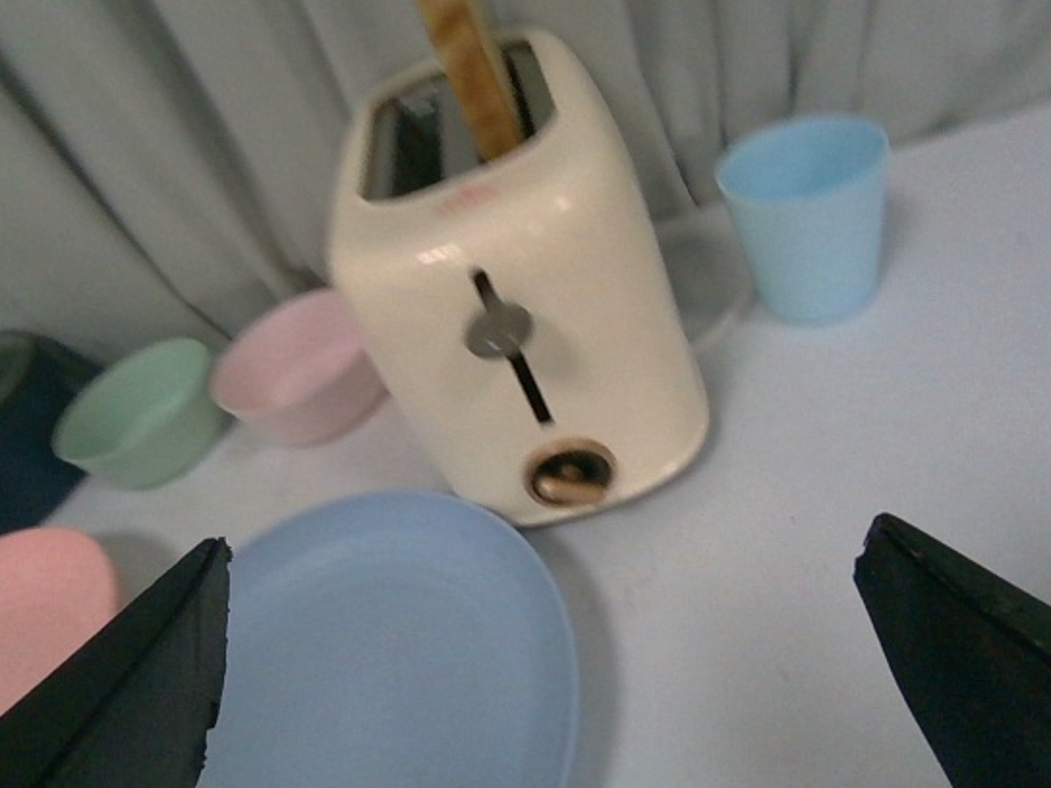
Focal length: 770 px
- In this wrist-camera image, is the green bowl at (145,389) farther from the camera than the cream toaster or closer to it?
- farther
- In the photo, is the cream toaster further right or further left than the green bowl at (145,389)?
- right
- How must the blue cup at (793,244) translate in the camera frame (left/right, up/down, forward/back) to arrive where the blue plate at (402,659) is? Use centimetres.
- left: 18 cm, then down: 19 cm, then back: 2 cm
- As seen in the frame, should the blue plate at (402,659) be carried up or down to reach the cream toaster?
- up
